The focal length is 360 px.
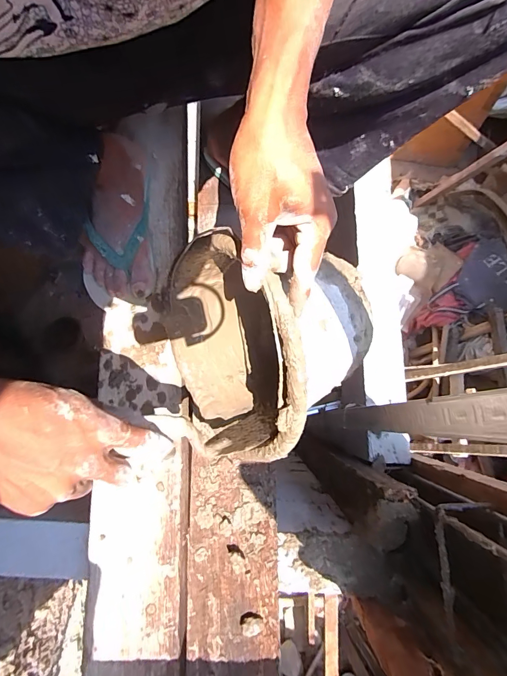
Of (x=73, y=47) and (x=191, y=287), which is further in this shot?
(x=191, y=287)

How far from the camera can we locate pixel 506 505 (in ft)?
1.279

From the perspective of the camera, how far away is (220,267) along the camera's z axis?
1.432 feet

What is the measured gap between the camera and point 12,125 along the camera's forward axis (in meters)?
0.328

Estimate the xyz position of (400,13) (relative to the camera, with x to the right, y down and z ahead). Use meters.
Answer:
(0.111, -0.245, 0.267)

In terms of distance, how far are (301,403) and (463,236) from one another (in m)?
2.401

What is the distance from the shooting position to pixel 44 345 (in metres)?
2.420

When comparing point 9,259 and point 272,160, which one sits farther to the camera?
point 9,259

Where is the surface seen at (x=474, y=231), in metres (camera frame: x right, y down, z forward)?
(1.358, -0.660, 2.197)

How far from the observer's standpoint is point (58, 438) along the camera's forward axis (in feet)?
0.843

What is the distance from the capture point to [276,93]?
23.8 cm

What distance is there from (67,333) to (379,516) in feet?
8.614

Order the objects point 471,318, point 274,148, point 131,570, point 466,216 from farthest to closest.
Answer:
1. point 466,216
2. point 471,318
3. point 131,570
4. point 274,148

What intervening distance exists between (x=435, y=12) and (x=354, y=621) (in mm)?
2649

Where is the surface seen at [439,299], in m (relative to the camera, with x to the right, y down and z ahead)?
(1.134, -0.238, 2.189)

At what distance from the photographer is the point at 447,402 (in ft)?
1.017

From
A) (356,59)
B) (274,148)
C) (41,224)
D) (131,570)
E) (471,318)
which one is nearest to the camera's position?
(274,148)

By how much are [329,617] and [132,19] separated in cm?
194.7

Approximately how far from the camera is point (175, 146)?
58.4 centimetres

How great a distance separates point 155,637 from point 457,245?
2447mm

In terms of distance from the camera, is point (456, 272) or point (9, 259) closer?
point (456, 272)

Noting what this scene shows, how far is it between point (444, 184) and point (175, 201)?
97.75 inches

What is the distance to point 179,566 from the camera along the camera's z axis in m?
0.474
